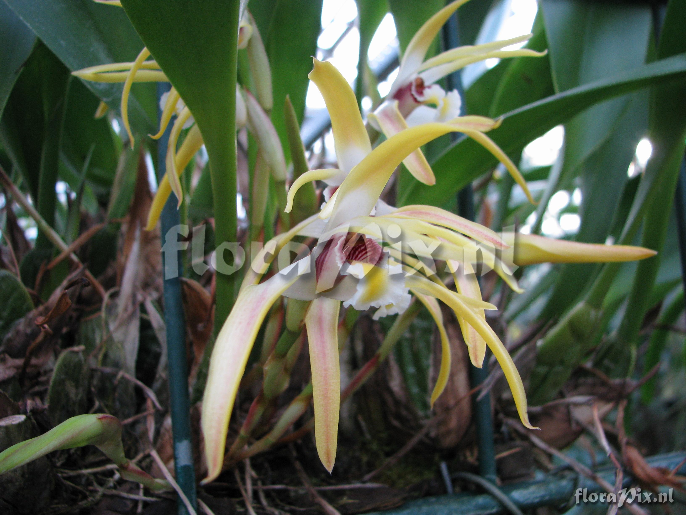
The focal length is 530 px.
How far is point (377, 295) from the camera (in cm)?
10.9
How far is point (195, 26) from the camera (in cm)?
10.5
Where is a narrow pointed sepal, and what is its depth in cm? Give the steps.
Position in the image: (325, 375)
Edges: (322, 296), (329, 472)
Size in the image = √((329 - 322)² + (472 - 296)²) = 176 px
True size ≈ 3.5 cm
Depth = focal length · true size / size in the image = 530 · 3.5 / 176 = 10.5 cm
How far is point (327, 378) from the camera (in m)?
0.10
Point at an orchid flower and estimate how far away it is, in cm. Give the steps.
Position in the image: (363, 268)
Edges: (205, 481), (483, 117)
Size in the image = √((483 - 205)² + (481 - 117)²) = 458 px
True size ≈ 9.4 cm
Depth = focal length · true size / size in the image = 530 · 9.4 / 458 = 10.9 cm
